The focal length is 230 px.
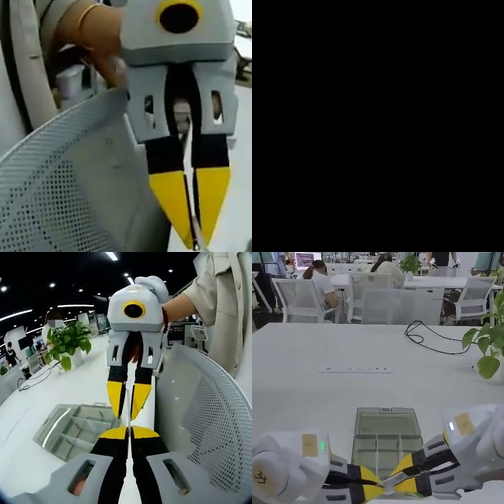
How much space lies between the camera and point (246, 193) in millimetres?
292

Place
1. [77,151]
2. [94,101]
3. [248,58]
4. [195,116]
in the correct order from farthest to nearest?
[248,58] → [94,101] → [77,151] → [195,116]

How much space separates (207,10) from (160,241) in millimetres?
258

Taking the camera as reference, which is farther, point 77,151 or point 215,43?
point 77,151

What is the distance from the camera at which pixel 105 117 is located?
24.0 centimetres

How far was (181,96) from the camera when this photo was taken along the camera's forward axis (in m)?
0.170

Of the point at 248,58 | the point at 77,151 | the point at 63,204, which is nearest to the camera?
the point at 63,204

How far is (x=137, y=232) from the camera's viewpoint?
248 millimetres

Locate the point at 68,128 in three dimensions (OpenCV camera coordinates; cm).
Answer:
(-5.3, 0.1, 20.2)

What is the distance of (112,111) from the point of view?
24.8cm

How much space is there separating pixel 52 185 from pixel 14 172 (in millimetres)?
38

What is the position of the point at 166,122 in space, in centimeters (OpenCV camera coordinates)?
(2.6, -0.2, 14.5)

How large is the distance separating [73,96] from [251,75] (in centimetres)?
273.9

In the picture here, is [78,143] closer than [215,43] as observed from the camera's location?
No

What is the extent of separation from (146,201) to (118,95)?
0.132 meters

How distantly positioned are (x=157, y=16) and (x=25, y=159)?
13.2cm

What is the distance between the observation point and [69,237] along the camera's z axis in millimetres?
179

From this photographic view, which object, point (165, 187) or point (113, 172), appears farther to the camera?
point (113, 172)

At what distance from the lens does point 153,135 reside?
0.466 feet

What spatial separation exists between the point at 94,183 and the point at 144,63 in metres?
0.121

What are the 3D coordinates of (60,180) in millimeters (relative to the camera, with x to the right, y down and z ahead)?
(-58, 43, 188)

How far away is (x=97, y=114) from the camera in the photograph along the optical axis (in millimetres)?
231

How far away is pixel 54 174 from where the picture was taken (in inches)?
7.28
